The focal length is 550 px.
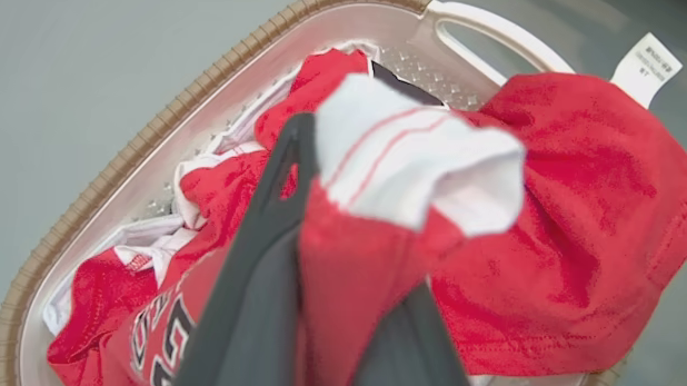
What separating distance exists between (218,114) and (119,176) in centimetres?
6.4

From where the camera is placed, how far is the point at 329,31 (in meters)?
0.31

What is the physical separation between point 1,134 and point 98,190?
216 millimetres

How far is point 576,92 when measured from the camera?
0.27 m

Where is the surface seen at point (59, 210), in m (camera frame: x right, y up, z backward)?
(-0.213, -0.014, -0.402)

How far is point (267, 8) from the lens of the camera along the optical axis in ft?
1.47

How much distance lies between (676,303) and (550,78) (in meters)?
0.26

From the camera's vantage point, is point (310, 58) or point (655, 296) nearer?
point (655, 296)

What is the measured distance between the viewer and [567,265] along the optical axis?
0.878ft

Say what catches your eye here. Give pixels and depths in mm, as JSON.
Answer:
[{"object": "basket", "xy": [127, 162], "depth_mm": 265}]

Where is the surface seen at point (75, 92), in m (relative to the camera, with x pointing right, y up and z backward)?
(-0.217, 0.080, -0.419)

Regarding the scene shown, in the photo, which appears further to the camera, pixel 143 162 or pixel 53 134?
pixel 53 134

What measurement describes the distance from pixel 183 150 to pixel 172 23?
0.644 ft

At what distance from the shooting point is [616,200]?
0.26 m

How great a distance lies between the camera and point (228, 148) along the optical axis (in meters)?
0.31

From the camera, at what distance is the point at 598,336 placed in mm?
260

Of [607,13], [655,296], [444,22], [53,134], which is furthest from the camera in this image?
[607,13]

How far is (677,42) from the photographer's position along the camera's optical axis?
0.48m
